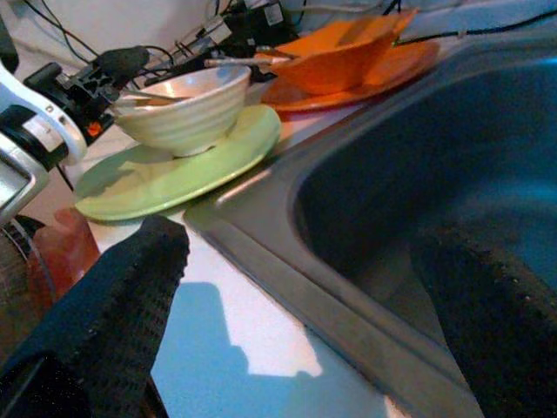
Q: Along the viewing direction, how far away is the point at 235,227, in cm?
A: Around 25.6 cm.
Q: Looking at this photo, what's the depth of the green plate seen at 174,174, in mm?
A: Approximately 361 mm.
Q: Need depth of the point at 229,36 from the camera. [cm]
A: 77.0 cm.
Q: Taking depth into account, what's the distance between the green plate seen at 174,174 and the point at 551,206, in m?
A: Best guess: 0.428 m.
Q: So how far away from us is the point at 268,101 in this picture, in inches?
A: It's roughly 19.1 in from the lens.
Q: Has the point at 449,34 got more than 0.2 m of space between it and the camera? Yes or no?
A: Yes.
